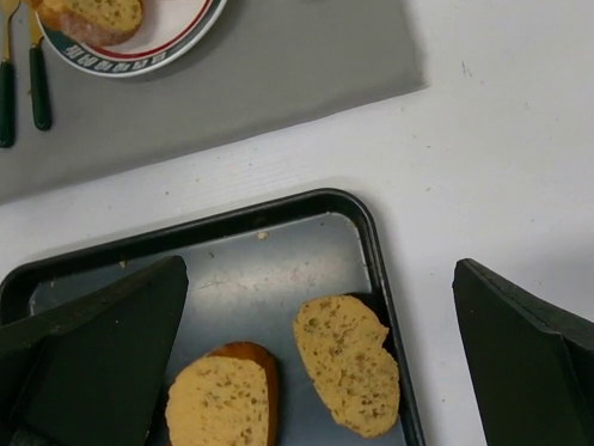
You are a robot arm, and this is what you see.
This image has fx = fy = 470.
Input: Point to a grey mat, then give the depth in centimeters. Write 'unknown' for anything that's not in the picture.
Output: (x=302, y=46), 38 cm
